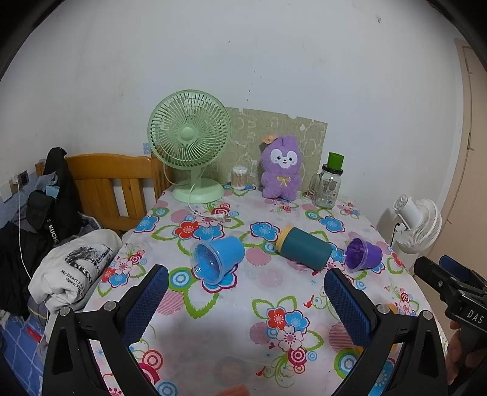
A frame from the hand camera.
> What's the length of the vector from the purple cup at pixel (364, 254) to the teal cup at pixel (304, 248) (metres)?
The distance is about 0.128m.
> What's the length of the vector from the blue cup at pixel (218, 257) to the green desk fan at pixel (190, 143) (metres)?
The distance is about 0.293m.
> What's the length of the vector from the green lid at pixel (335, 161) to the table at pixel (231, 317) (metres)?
The distance is about 0.524m.
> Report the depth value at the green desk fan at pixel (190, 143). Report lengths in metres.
The depth is 0.424m.
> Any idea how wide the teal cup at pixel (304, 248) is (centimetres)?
I'd estimate 6.4cm.
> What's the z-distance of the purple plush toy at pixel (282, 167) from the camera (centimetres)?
58.3cm.
